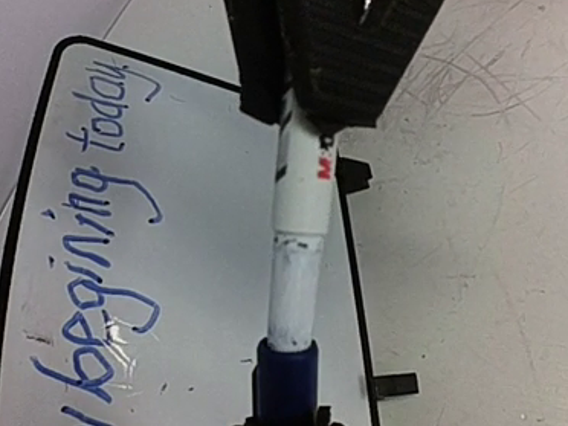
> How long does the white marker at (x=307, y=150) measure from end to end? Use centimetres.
3.8 cm
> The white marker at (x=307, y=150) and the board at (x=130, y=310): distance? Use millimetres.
187 mm
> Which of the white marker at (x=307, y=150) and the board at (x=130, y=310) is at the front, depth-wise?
the white marker
